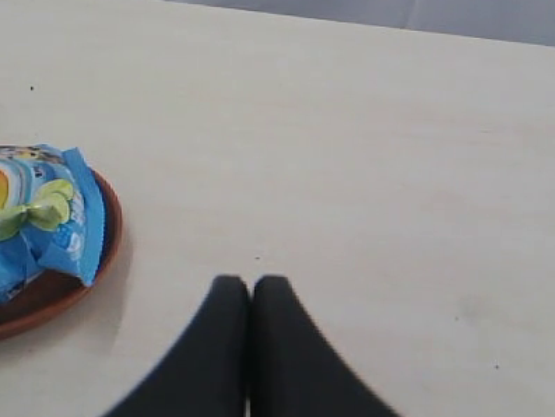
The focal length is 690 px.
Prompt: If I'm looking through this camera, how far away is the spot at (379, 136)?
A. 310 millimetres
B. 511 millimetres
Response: B.

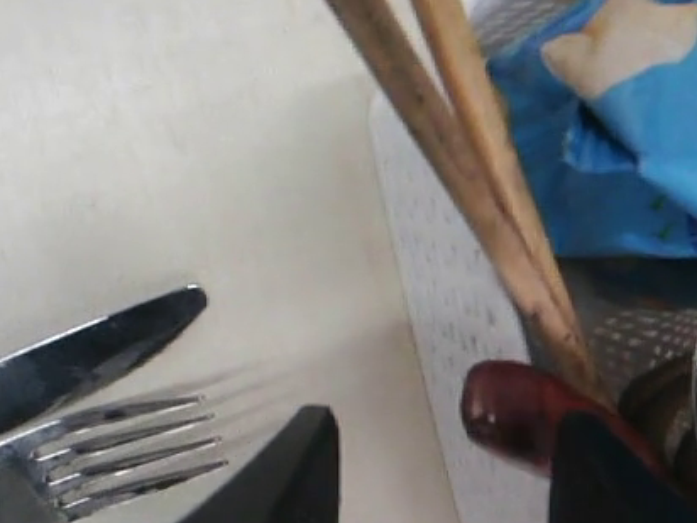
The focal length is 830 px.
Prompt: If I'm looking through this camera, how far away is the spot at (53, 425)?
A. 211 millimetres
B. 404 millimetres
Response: A.

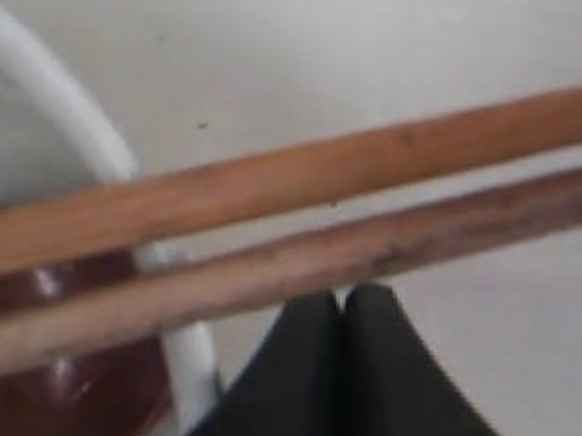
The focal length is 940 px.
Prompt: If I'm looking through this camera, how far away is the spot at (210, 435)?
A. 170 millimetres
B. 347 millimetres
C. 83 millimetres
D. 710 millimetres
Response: C.

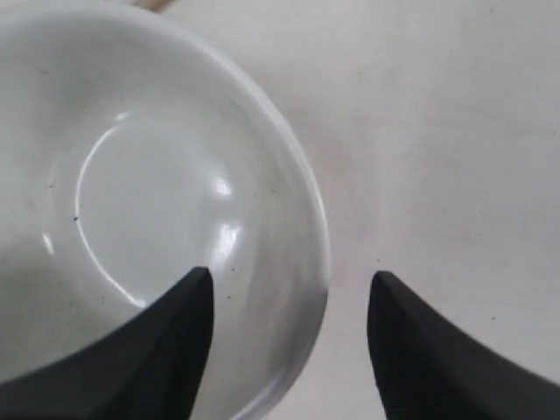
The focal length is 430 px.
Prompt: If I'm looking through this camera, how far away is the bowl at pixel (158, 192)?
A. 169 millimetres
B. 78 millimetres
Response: A.

